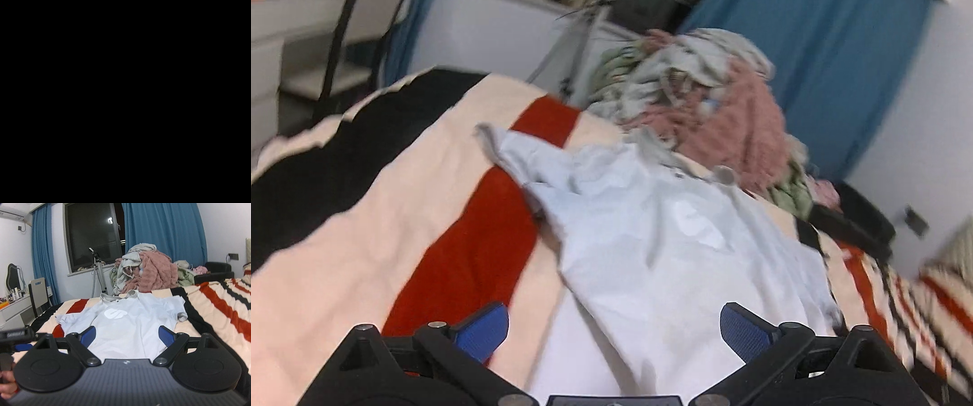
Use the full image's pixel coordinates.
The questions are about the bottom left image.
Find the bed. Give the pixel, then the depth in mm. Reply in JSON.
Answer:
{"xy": [211, 312], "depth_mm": 419}

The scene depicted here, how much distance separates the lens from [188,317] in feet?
1.44

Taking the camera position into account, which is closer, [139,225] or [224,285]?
[224,285]

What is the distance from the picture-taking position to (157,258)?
122.9 cm

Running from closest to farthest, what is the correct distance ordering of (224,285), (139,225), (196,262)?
(224,285), (139,225), (196,262)

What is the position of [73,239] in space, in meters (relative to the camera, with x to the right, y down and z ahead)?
(-0.956, -1.071, 1.704)

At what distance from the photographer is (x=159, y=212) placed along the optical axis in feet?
4.72

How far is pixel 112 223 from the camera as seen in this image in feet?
5.43

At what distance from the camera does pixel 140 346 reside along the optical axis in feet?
1.01

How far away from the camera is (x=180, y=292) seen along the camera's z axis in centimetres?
64.5

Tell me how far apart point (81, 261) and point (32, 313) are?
122.3cm

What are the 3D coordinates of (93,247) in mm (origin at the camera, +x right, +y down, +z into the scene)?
(-569, -897, 1774)

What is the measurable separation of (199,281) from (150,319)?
99.0 cm

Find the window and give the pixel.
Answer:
(94,234)

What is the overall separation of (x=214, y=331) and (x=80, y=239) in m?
2.14

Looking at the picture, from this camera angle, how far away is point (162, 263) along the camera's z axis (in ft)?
3.97

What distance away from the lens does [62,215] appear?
4.749ft

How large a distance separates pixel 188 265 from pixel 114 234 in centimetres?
127.0

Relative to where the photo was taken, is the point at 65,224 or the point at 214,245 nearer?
the point at 214,245
